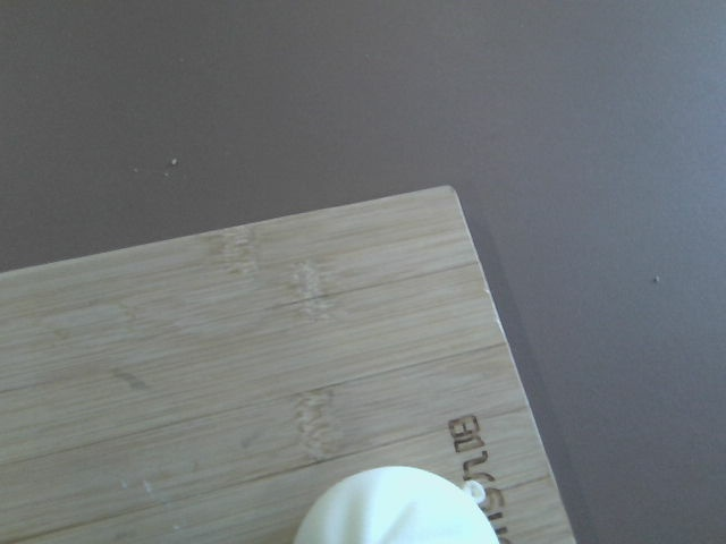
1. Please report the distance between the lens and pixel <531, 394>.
0.193 metres or so.
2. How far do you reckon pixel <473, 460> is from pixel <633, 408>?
About 0.069 metres.
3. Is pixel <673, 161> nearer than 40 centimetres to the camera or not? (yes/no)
yes
